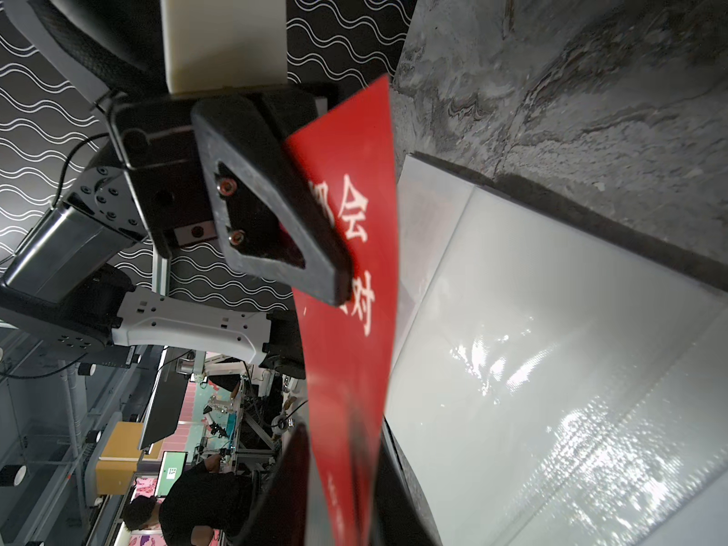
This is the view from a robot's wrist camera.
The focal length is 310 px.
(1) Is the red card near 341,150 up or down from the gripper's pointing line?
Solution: up
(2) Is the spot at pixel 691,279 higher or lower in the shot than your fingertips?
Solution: higher
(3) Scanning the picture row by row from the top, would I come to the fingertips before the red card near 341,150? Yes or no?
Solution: no
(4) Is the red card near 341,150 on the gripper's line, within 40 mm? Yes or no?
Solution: no
